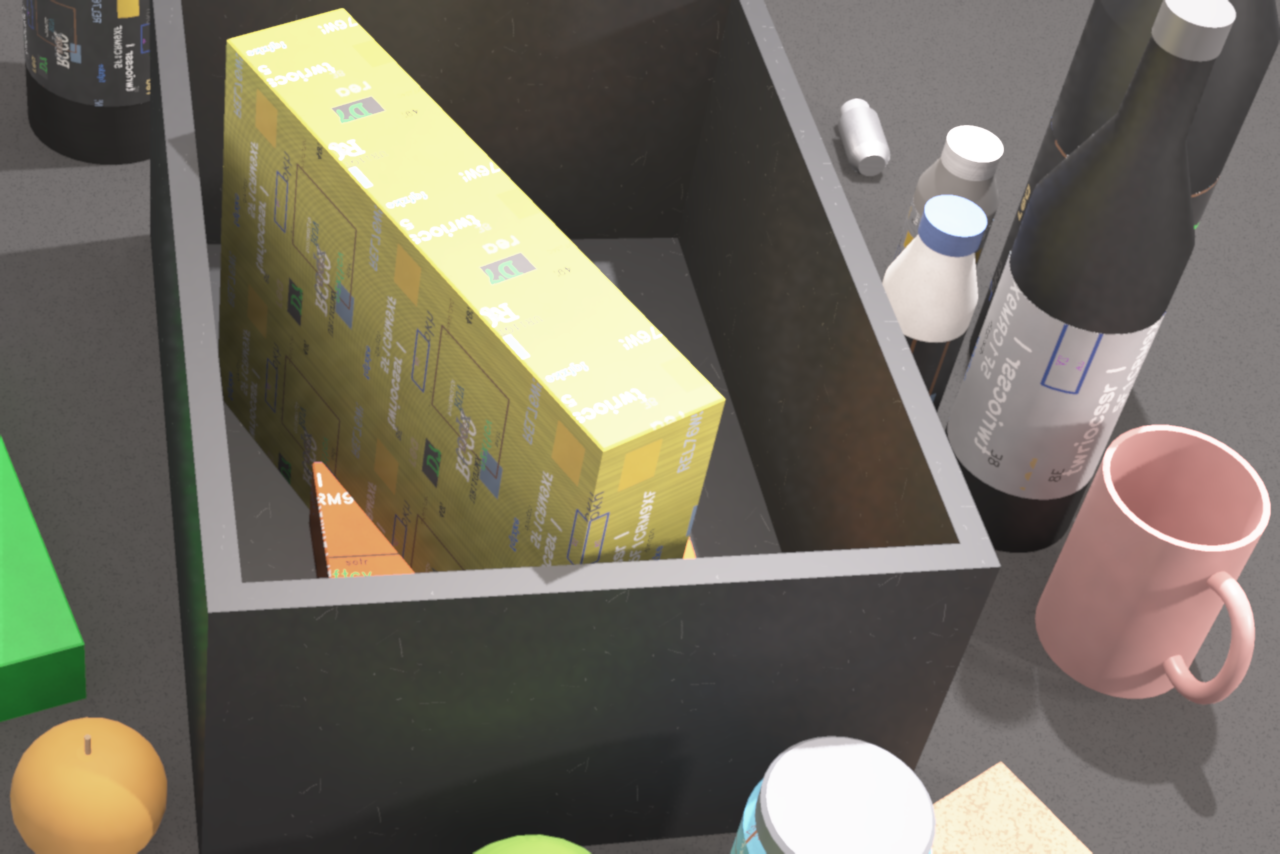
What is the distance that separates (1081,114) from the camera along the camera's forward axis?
3.383 feet

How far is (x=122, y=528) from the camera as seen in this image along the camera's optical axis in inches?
38.88

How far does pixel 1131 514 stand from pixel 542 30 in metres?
0.380

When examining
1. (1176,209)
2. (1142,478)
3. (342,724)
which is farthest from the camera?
(1142,478)

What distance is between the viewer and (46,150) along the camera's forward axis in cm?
116.6

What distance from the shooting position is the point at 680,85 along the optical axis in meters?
1.118

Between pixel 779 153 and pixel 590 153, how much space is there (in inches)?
5.95

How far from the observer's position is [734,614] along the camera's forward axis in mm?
810

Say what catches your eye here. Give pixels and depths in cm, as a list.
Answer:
- bottle (1085, 294): 95.0 cm
- box (435, 327): 84.2 cm

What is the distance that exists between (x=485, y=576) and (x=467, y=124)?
39.3cm

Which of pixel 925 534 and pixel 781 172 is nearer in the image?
pixel 925 534

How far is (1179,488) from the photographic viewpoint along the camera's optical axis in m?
1.014

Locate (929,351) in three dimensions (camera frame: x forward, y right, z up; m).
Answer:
(1.039, 0.141, 0.037)

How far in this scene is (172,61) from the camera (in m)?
0.962

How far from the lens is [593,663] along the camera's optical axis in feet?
2.670

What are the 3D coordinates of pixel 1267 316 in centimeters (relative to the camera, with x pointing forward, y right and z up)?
(123.6, 36.3, 6.4)

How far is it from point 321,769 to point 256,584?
104 mm

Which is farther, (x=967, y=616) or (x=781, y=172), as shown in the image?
(x=781, y=172)
